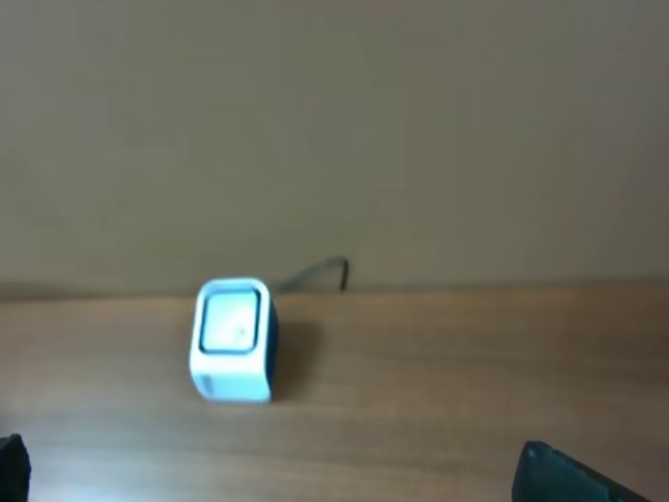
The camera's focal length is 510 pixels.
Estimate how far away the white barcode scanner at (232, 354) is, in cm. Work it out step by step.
True span ≈ 14.3 cm
Edge pixels: (229, 401), (239, 278)
Apparent span = √((239 − 229)² + (401 − 278)²) = 123 px
Depth = focal length × true span ÷ apparent span = 510 × 14.3 ÷ 123 = 59.3 cm
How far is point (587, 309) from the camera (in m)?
0.565
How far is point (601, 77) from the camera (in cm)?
41.8
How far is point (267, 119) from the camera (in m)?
0.497
